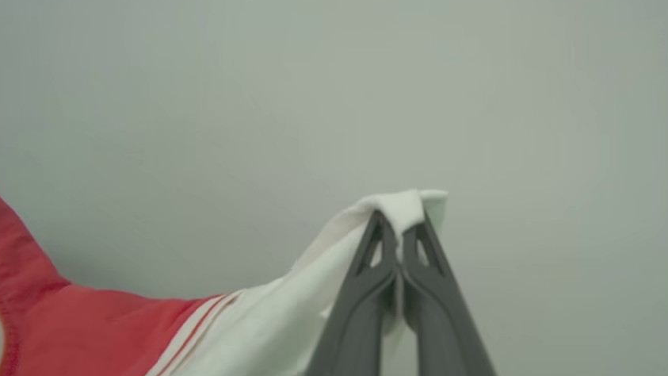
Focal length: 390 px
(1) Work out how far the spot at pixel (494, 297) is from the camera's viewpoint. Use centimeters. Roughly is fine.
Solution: 52 centimeters
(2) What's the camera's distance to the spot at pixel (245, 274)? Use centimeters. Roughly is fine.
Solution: 68 centimeters
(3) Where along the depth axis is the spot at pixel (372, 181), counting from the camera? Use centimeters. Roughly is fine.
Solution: 54 centimeters
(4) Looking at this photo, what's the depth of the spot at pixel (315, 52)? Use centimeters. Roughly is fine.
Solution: 53 centimeters
